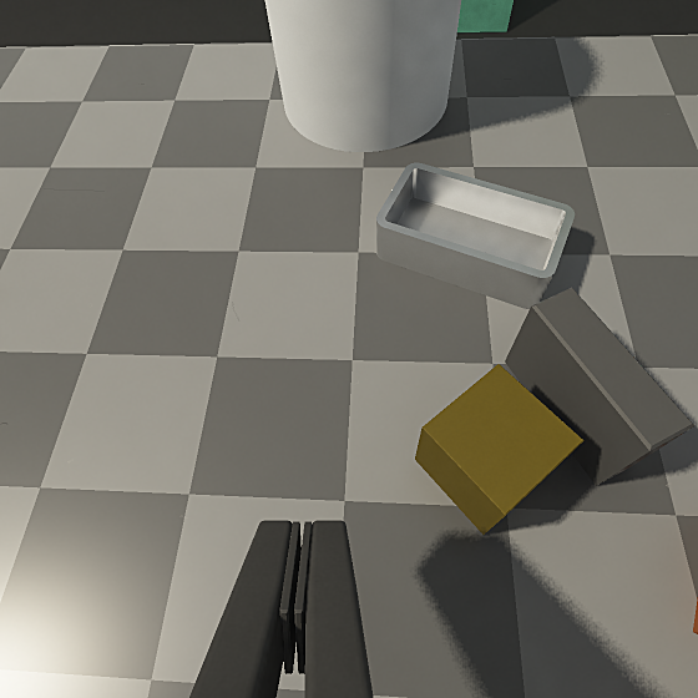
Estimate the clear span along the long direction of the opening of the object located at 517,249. 6 centimetres.
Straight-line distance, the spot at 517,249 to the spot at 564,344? 7 centimetres.
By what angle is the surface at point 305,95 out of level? 90 deg.
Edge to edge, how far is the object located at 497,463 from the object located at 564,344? 1 centimetre.
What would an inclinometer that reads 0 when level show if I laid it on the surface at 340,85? 90 deg.
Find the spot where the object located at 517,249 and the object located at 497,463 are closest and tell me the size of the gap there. 4 centimetres.
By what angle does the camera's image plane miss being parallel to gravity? 61 deg.
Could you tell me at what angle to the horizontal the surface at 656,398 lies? 0 deg.
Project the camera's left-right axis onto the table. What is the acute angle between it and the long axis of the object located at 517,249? 26 deg.
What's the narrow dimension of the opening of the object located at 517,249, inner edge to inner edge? 3 centimetres.
